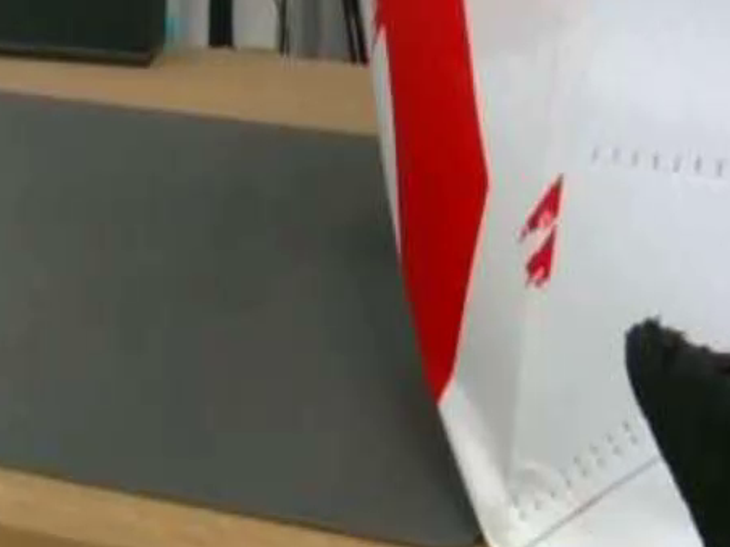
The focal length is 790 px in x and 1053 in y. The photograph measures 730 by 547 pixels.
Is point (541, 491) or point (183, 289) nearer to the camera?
point (541, 491)

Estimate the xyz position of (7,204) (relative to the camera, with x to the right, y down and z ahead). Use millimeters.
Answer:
(-213, -32, 446)

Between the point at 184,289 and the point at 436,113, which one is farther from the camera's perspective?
the point at 184,289

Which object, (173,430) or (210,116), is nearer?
(173,430)

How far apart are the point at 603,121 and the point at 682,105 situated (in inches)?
0.74

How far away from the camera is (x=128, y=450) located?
27.6cm

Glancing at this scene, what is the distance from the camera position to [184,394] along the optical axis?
1.017 feet

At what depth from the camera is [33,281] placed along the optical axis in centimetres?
37.4

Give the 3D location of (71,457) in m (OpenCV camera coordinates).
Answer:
(-0.105, 0.049, 0.269)

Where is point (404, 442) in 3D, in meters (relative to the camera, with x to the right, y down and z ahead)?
(0.014, 0.048, 0.298)

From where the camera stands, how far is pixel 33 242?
409 mm

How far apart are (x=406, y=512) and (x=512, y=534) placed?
3.6cm

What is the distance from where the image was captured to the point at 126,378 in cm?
31.4

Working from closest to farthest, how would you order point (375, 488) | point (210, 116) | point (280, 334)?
1. point (375, 488)
2. point (280, 334)
3. point (210, 116)

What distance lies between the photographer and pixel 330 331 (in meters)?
0.362

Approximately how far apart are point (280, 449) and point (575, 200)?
0.124 m

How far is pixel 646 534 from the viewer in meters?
0.244

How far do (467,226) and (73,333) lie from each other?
0.190 meters

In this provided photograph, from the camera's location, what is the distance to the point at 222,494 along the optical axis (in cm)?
26.2

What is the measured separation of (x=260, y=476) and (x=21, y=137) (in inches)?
14.34

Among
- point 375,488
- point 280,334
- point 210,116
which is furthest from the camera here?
point 210,116

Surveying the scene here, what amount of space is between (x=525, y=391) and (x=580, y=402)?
1.5 cm

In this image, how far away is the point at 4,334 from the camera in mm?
332
